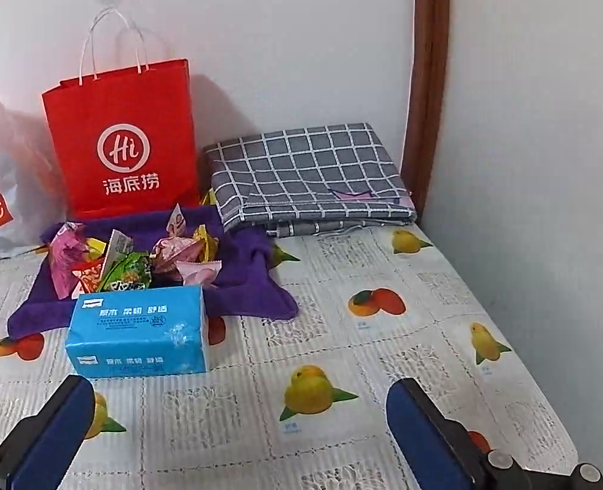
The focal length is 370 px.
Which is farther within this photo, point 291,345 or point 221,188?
point 221,188

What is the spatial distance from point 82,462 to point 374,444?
0.291 meters

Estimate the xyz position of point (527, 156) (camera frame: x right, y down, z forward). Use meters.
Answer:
(0.381, -0.151, 0.517)

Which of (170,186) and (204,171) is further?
(204,171)

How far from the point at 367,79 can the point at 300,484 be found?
2.306 feet

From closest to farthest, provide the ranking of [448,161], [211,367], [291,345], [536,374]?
[211,367] → [291,345] → [536,374] → [448,161]

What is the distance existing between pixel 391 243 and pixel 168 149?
39.1 centimetres

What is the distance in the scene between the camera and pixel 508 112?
21.03 inches

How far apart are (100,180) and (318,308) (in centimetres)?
40.0

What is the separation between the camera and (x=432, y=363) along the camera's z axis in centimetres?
40.8

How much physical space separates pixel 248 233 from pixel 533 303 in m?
0.495

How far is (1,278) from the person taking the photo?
463 mm

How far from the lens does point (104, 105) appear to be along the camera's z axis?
463 mm

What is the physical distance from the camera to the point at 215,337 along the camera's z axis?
1.387ft

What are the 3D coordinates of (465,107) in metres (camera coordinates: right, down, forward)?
(0.328, -0.271, 0.639)

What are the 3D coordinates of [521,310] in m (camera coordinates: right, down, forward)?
(0.400, 0.105, 0.570)

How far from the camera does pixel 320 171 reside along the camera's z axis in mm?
677

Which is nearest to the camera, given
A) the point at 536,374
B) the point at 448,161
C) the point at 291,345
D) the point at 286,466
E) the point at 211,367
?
the point at 286,466

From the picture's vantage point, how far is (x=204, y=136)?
2.200 feet

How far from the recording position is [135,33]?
1.699 ft

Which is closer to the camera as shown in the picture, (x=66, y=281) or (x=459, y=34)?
(x=66, y=281)

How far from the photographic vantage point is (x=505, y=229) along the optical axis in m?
0.598

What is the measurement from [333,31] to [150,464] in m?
0.732
